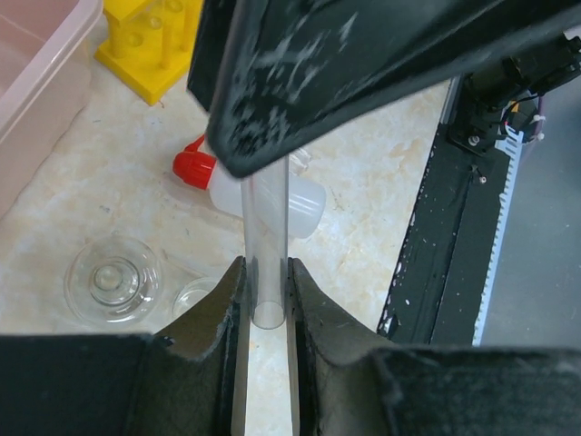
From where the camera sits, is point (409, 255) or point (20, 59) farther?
point (409, 255)

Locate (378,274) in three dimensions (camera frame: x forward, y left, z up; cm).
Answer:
(45.0, -9.8, -6.4)

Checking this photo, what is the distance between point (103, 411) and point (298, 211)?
35.1cm

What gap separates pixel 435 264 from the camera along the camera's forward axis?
0.473m

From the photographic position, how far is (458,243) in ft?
1.602

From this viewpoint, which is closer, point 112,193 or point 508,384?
point 508,384

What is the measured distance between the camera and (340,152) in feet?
1.536

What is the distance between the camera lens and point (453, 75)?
0.242ft

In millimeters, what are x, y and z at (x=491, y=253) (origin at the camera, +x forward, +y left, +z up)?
(501, -249, -45)

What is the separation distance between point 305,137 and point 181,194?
1.096 feet

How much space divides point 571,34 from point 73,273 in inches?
21.24

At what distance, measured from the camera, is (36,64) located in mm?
237

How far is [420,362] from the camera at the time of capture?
0.110 ft

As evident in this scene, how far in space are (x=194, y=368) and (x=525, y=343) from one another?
551 millimetres

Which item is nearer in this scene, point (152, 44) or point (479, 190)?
point (152, 44)

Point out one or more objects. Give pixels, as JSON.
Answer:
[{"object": "glass flask", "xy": [112, 280]}, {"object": "clear tube", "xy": [270, 227]}]

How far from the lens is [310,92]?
0.250 ft

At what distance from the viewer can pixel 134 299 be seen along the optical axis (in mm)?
359
